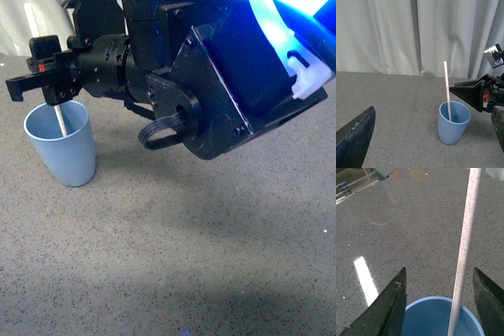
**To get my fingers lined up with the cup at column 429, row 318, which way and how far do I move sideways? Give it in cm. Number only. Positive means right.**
-0.1

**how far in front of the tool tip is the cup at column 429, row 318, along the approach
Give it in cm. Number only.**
2.9

